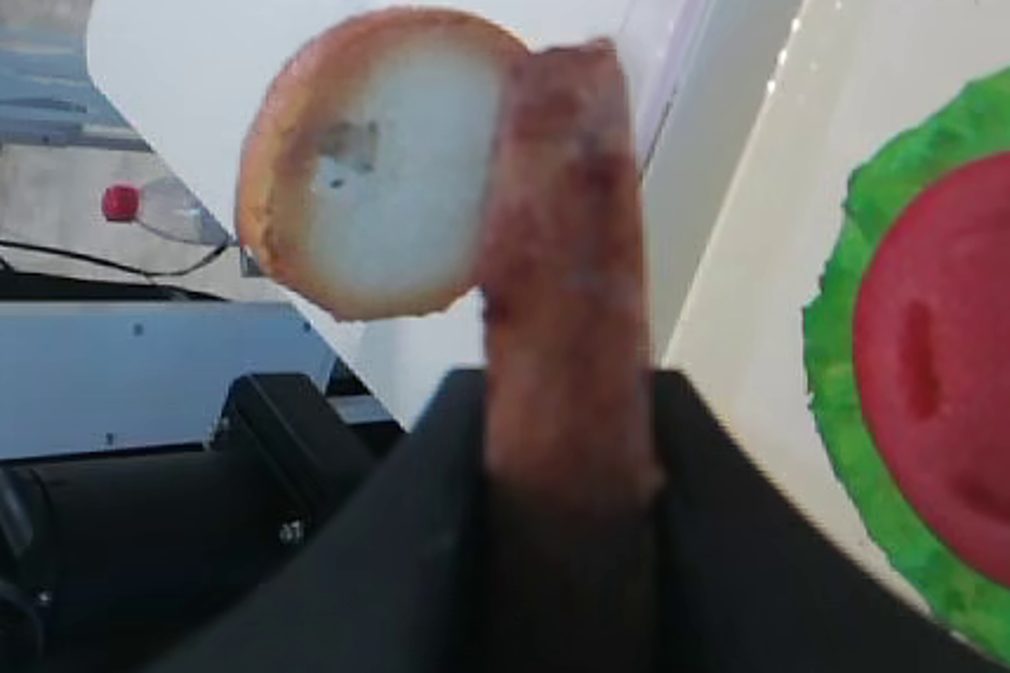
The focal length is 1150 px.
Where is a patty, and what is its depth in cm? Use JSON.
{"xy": [566, 269], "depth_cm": 9.3}
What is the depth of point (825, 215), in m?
0.28
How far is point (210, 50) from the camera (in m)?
0.54
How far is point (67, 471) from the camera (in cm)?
41.6
